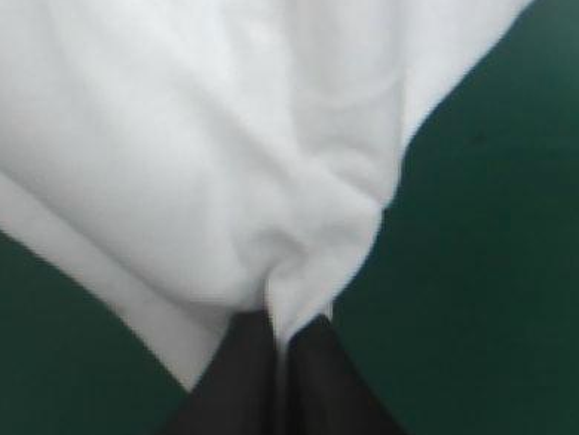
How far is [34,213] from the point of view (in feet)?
0.464

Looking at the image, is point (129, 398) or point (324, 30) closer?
point (324, 30)

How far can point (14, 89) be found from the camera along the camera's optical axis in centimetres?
12.7

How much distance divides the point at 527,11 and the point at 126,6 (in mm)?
66

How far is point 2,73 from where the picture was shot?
0.414 ft

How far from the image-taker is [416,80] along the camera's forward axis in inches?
4.70

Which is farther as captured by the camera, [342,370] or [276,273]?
[276,273]

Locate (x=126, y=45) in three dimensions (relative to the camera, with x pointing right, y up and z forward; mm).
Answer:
(-27, 29, 122)

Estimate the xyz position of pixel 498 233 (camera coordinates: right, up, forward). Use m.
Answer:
(0.038, -0.003, 0.137)

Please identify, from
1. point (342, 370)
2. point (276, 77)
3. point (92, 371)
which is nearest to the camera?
point (342, 370)

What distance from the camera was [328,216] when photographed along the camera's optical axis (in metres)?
0.123

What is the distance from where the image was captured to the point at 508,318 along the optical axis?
0.145 m

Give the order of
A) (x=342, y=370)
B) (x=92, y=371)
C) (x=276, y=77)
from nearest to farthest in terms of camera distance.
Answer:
(x=342, y=370), (x=276, y=77), (x=92, y=371)

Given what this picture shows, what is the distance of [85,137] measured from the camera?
5.00 inches

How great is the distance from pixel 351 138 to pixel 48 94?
0.174 ft

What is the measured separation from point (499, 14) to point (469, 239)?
43 mm

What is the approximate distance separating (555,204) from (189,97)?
68mm

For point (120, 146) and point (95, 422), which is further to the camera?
point (95, 422)

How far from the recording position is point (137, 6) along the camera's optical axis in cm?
12.0

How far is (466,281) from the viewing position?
143 mm

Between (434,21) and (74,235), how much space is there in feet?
0.254

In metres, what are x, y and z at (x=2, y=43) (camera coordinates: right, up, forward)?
(-0.050, 0.030, 0.125)

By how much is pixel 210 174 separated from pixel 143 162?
1.2 cm
